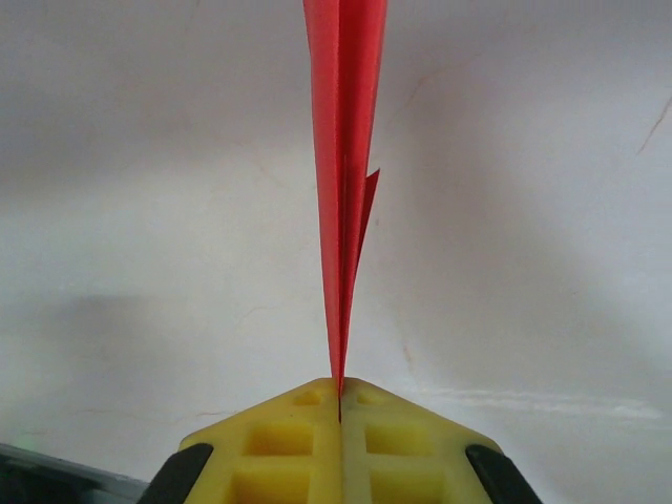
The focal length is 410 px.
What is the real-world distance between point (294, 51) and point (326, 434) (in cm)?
22.7

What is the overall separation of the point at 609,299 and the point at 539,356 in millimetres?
41

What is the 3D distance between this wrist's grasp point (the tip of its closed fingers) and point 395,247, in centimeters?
13.9

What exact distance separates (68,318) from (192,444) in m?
0.365

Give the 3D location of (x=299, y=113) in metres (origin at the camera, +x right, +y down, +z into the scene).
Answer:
(-0.020, -0.081, 0.242)

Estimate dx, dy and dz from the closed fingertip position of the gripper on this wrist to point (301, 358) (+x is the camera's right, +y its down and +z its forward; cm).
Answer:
(-2.1, 3.3, 16.4)

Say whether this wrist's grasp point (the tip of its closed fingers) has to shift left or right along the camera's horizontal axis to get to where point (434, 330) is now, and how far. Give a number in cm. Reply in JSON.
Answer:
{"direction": "right", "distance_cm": 5.2}

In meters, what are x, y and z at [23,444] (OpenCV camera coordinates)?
(-0.314, 0.195, 0.414)

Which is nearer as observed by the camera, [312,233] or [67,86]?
[312,233]

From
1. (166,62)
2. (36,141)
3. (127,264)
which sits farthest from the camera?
(36,141)

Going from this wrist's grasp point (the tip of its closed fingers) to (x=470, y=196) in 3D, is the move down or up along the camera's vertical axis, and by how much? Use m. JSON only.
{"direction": "up", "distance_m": 0.061}

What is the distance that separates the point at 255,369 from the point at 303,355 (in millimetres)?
40

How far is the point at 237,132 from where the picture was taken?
0.262 metres

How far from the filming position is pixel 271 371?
26.9cm

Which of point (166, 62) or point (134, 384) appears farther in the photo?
point (134, 384)

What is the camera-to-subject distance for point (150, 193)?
0.989ft

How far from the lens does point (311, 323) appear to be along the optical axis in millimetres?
252

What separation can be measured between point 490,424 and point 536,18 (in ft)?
0.646

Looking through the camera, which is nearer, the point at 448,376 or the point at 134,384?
the point at 448,376

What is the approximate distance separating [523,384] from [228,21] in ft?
0.886

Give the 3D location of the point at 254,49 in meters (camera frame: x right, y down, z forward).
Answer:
(-0.048, -0.124, 0.251)

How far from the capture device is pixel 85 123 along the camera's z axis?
1.068 ft

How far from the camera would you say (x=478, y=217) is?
0.204m

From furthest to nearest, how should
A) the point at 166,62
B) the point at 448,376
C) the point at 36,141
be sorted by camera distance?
the point at 36,141
the point at 166,62
the point at 448,376

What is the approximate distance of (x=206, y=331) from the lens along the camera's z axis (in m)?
0.290

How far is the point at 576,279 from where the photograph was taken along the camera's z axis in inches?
7.40

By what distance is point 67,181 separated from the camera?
34.3cm
